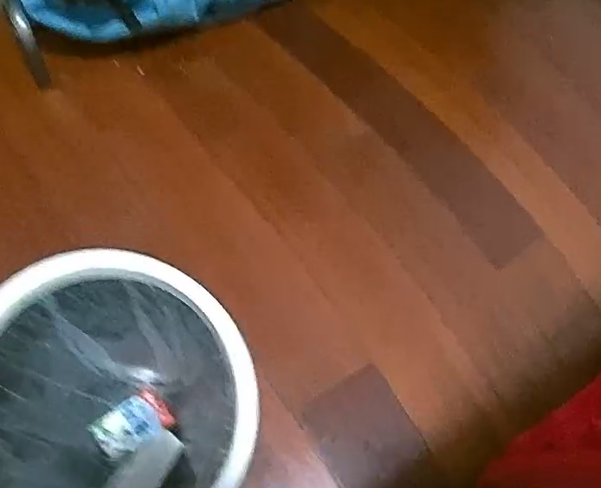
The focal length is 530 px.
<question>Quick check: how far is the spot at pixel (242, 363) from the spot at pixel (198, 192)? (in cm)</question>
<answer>Roughly 44.0 cm.</answer>
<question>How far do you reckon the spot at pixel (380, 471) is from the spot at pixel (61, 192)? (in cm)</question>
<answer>Roughly 60.9 cm.</answer>
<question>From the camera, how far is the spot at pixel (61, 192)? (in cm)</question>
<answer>Roughly 76.5 cm.</answer>
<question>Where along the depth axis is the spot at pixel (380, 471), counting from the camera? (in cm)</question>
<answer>Roughly 60.8 cm.</answer>
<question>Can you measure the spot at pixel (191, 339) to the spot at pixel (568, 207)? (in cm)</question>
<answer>Roughly 68.5 cm.</answer>
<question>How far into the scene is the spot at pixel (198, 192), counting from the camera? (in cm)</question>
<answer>Roughly 77.4 cm.</answer>
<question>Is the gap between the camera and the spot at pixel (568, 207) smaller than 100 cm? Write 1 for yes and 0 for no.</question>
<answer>1</answer>
